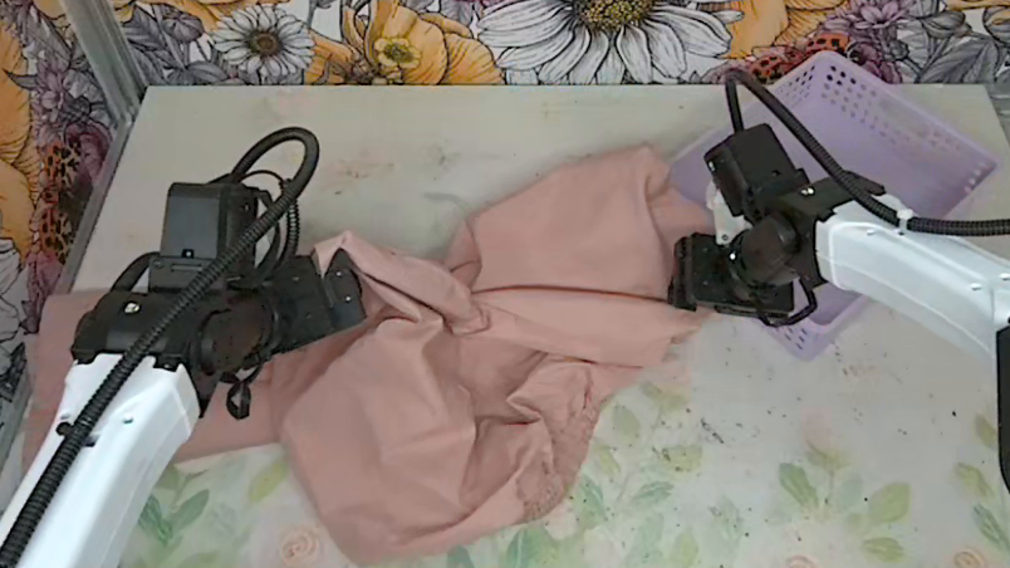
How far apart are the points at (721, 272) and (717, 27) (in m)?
0.446
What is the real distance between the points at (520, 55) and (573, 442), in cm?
53.0
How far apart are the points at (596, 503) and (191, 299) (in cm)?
49.3
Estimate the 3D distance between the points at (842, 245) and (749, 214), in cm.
14.1
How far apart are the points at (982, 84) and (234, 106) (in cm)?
99.3
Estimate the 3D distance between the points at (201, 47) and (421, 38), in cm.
28.3
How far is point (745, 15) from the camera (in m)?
1.189
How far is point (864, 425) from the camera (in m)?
0.942
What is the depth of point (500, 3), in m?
1.169
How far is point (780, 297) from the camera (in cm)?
87.4
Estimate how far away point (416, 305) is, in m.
0.840
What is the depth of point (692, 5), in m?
1.178
